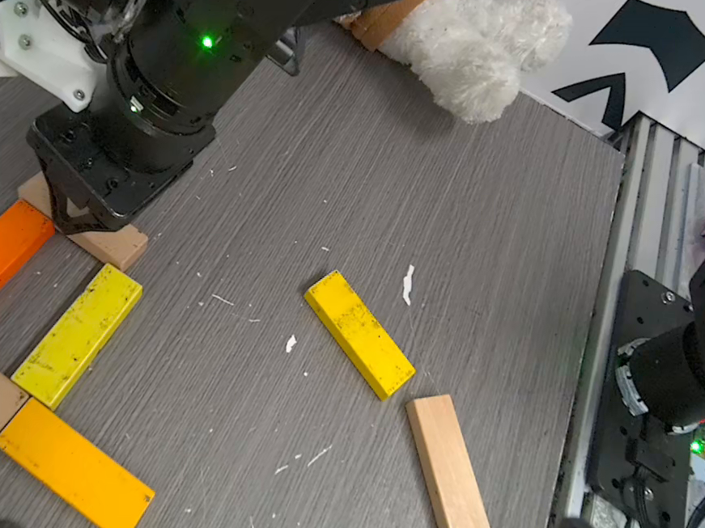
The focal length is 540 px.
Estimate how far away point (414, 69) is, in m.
0.51
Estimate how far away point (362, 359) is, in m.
0.38
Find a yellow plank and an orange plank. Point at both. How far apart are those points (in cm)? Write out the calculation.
Yellow plank: pixel (76, 336), depth ≈ 34.1 cm
Orange plank: pixel (72, 470), depth ≈ 30.7 cm
Gap in the image plane ≈ 6.7 cm
Depth gap = 34.1 − 30.7 = 3.4 cm
Total distance = √(gap in the image plane² + depth gap²) = √(6.7² + 3.4²) = 7.5 cm
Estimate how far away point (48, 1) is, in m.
0.27
